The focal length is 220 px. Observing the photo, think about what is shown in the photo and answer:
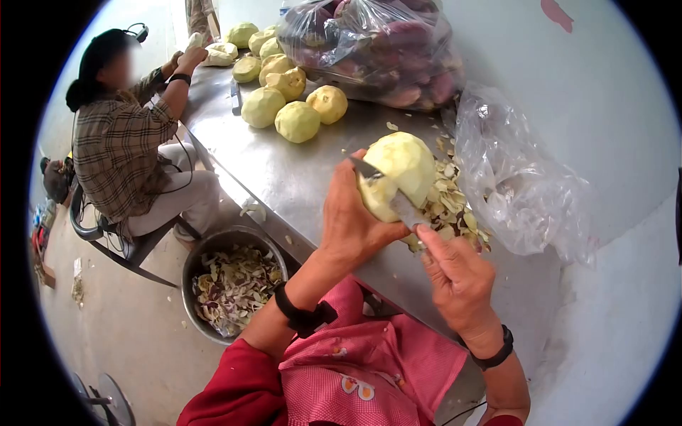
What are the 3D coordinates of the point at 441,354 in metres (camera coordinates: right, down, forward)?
(0.185, 0.318, 0.408)

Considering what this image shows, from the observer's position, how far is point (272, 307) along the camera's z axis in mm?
257

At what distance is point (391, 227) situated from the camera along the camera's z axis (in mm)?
250

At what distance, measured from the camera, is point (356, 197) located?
237mm

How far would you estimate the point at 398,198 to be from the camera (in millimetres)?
219

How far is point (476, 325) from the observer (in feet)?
0.63

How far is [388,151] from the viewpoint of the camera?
0.768ft

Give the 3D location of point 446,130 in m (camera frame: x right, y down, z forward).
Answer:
(0.224, -0.228, 0.511)

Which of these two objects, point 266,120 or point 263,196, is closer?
point 263,196

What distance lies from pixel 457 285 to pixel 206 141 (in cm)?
53.2

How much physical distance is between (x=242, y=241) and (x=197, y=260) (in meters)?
0.29

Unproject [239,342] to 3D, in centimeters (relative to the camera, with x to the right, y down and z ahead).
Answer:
(-16.8, 17.4, 23.2)

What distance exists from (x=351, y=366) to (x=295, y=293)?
236mm

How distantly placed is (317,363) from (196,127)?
23.59 inches

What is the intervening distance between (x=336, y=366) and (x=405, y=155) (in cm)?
38.0

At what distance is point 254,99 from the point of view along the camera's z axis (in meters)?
0.35

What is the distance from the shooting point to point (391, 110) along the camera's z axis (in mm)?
548

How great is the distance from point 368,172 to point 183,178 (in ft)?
2.36

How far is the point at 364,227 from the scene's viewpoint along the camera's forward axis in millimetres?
244
